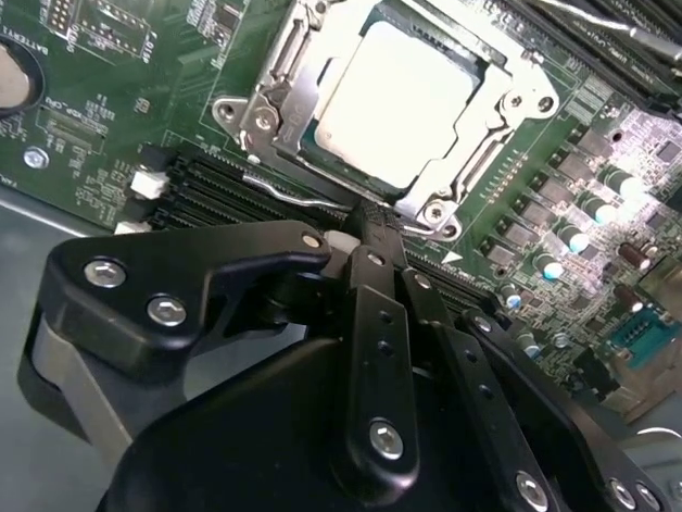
Prompt: Quick one: depth of the spot at x=363, y=117? Report lengths in m.
Response: 0.140

Prompt: The spot at x=290, y=170 — depth? Report lengths in m.
Response: 0.153

Prompt: Depth comparison between the cpu and the spot at x=670, y=412: which is farther?
Response: spot at x=670, y=412

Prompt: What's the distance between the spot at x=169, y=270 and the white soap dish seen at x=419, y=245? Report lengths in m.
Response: no white soap dish visible

